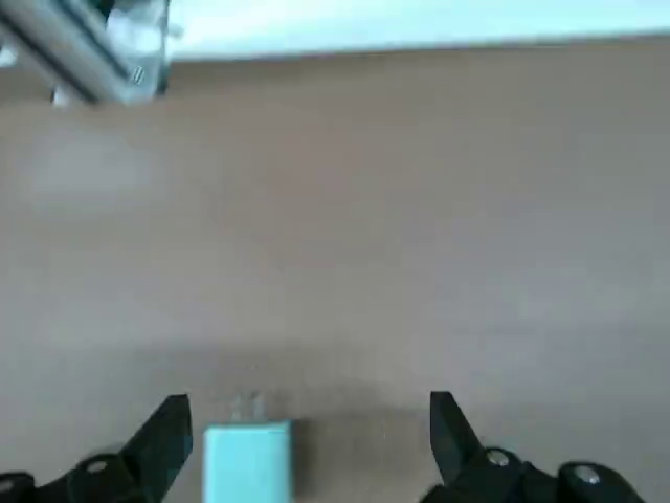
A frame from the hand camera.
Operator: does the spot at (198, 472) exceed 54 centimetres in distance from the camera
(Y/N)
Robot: N.
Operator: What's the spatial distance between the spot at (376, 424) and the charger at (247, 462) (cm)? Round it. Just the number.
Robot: 7
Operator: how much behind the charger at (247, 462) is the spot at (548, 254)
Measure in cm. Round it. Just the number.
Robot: 4
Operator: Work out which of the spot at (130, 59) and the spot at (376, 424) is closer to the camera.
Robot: spot at (376, 424)
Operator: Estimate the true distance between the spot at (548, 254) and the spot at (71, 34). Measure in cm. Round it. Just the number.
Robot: 31
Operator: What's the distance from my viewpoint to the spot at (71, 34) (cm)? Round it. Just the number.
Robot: 23
